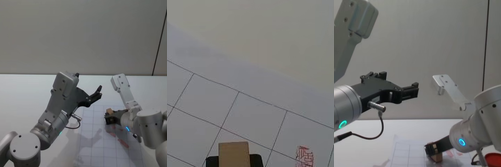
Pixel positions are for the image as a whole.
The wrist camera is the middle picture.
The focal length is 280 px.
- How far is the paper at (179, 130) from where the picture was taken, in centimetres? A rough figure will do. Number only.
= 20
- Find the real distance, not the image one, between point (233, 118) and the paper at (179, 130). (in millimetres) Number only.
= 41
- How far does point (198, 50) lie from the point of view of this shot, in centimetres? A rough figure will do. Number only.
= 22
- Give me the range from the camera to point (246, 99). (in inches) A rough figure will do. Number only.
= 8
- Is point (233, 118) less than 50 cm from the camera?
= Yes
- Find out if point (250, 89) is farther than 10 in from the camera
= No
